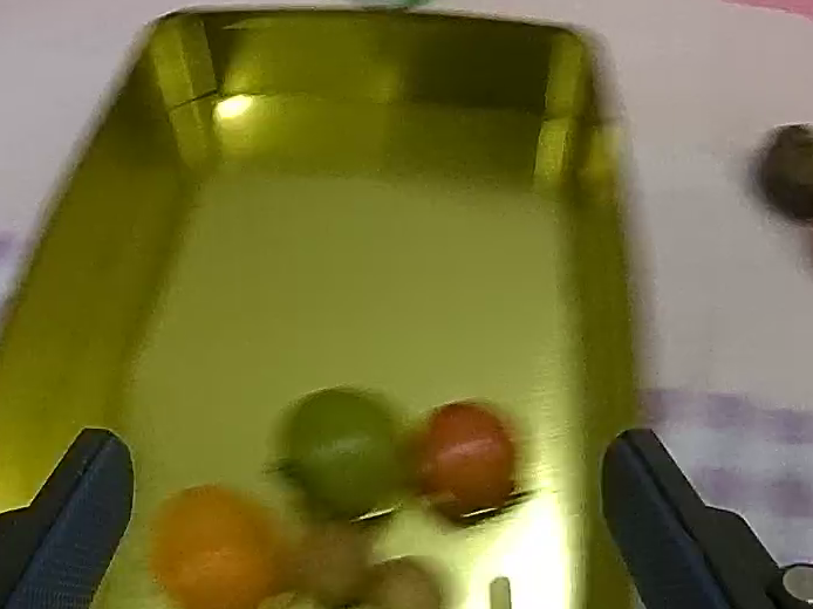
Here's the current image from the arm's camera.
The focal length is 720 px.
direction to move the green fruit at (344, 452) to reach the red fruit at (468, 458), left or right: right
The vertical direction in the picture that takes the green fruit at (344, 452) to the golden tray at (374, 27) is up.
To get to the spot where the red fruit at (468, 458) is, the golden tray at (374, 27) should go, by the camera's axes, 2 cm to the right, 14 cm down and 9 cm back.
the golden tray at (374, 27) is the destination; in depth from the camera, the green fruit at (344, 452) goes farther
